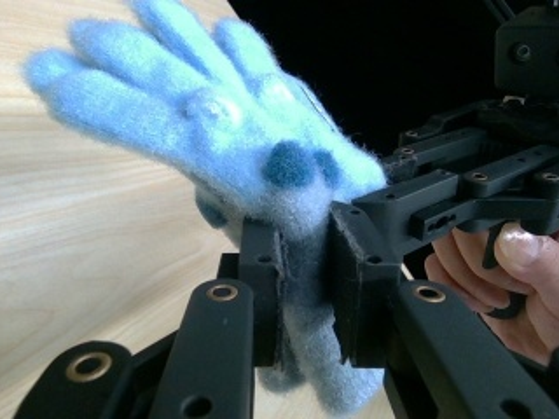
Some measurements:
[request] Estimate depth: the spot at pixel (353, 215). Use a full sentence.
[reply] Relative to the camera, the spot at pixel (353, 215) sits at a depth of 0.095 m.
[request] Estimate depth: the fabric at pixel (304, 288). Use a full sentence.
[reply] Relative to the camera, the fabric at pixel (304, 288) sits at a depth of 0.093 m.
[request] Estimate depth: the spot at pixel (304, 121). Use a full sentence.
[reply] Relative to the camera, the spot at pixel (304, 121) sits at a depth of 0.111 m.
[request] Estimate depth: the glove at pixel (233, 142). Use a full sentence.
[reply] Relative to the camera, the glove at pixel (233, 142) sits at a depth of 0.091 m.
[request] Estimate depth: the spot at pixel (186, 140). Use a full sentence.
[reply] Relative to the camera, the spot at pixel (186, 140) sits at a depth of 0.086 m.
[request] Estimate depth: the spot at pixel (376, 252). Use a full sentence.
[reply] Relative to the camera, the spot at pixel (376, 252) sits at a depth of 0.076 m.
